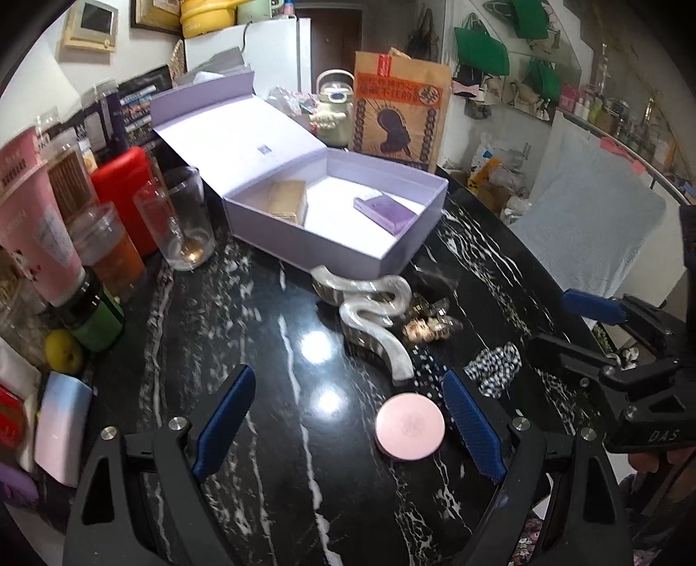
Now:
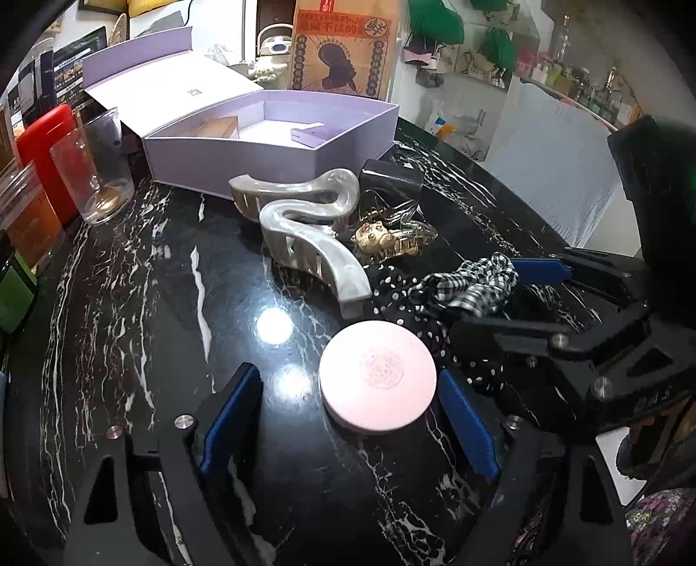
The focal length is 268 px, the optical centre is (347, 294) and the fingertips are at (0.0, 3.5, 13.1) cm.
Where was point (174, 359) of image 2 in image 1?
[272, 402]
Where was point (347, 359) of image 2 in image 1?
[393, 416]
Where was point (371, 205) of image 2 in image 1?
[417, 303]
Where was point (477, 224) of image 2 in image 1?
[500, 304]
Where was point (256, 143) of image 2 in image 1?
[333, 241]
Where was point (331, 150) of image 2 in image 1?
[392, 256]
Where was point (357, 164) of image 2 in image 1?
[409, 256]
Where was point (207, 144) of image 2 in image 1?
[286, 226]
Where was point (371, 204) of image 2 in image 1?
[417, 303]
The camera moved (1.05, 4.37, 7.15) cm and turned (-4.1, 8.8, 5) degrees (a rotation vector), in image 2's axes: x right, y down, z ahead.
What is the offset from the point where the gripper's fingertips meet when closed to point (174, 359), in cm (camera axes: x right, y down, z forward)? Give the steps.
Match in image 1: (272, 402)
Lens distortion: too large to triangulate
Depth by eye ≈ 11.9 cm
Right of the camera ≈ -9.3 cm
Down from the camera ≈ 3.5 cm
Offset = (right, down, depth) − fingertips = (-9.3, 3.5, 11.9) − (0.0, 3.5, 13.1) = (-9.3, 0.0, -1.2) cm
Between the fingers? no
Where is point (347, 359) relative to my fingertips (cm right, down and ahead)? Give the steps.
Match in image 1: (393, 416)
Lens distortion: too large to triangulate
Depth by eye ≈ 10.6 cm
Right of the camera = (x − centre x) × depth ÷ focal length = (347 − 347) × 10.6 ÷ 268 = 0.0 cm
Down from the camera = (y − centre y) × depth ÷ focal length = (359 − 294) × 10.6 ÷ 268 = 2.6 cm
Offset = (right, down, depth) − fingertips = (0.0, 2.6, 10.6) − (0.0, 3.5, 13.1) = (0.0, -0.9, -2.5) cm
Between the fingers? maybe
